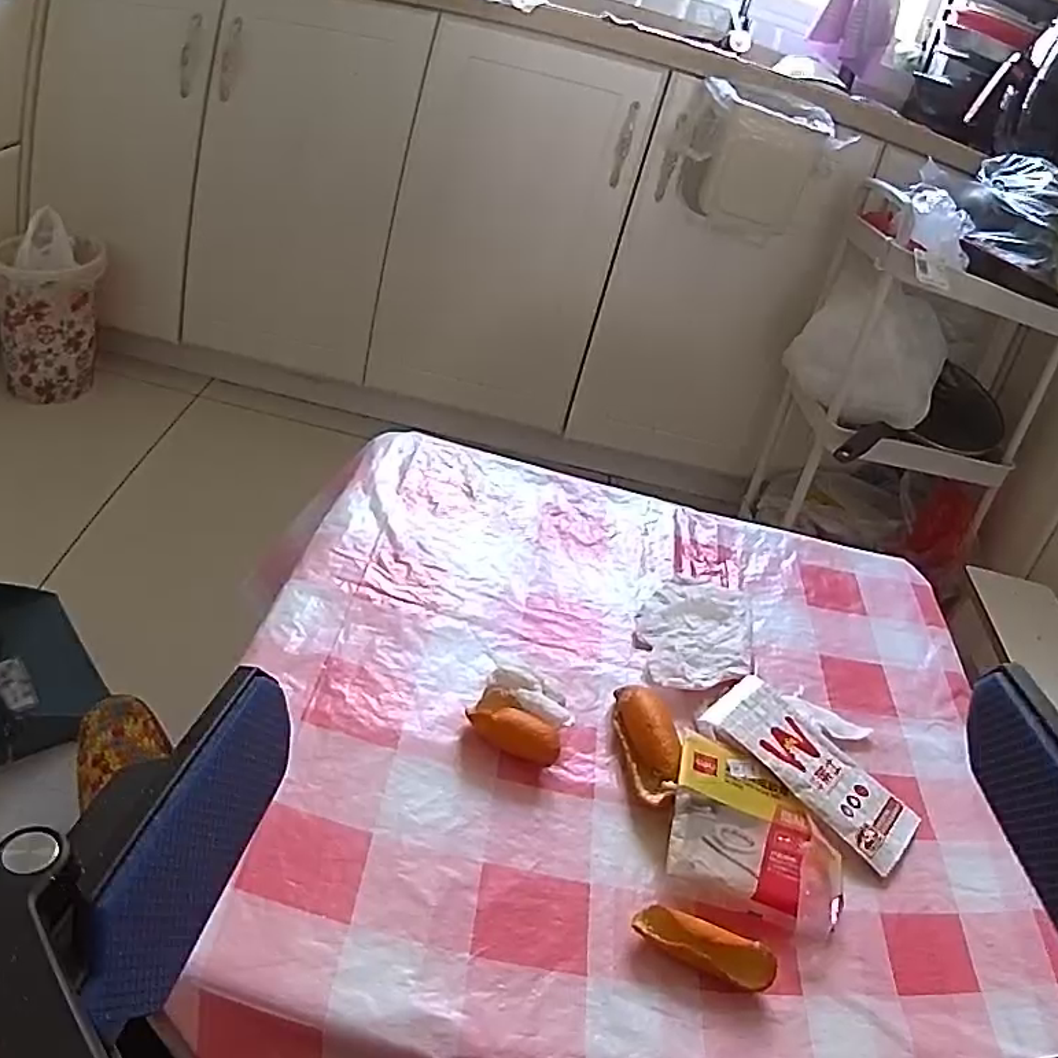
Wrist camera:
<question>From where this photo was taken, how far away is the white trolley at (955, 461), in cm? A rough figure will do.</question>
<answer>125 cm</answer>
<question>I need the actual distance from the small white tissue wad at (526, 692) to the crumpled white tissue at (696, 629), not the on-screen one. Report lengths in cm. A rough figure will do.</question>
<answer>15 cm</answer>
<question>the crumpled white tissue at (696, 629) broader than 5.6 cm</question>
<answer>Yes</answer>
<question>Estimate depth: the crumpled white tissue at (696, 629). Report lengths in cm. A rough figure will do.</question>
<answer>58 cm</answer>
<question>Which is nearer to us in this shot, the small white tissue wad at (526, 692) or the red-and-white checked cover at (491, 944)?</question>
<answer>The red-and-white checked cover</answer>
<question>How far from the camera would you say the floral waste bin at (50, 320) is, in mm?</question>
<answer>1162 mm</answer>
